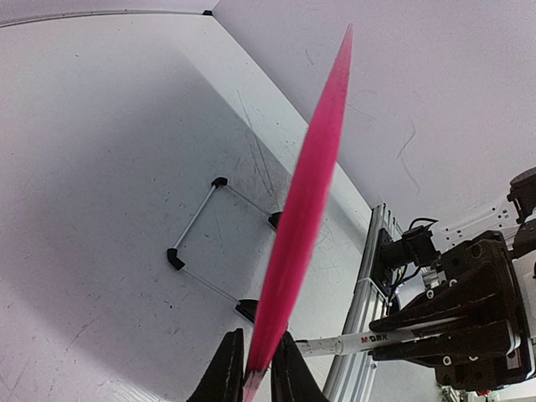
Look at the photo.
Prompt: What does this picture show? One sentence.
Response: A gripper's view of a pink pointed object over a white work surface, with another black gripper holding a white rod at the right.

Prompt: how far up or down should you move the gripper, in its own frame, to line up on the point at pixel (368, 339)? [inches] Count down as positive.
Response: 1.1

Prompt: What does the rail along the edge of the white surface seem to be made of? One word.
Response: Metal

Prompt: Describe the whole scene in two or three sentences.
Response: A long, pointed pink object rises from between black gripper fingers at the bottom edge, over a scuffed white surface. A square outline with black corner pieces lies on the surface. On the right, a second black gripper holds a white rod with lettering on it, near a metal rail and some black cables.

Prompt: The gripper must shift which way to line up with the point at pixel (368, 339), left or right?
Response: right

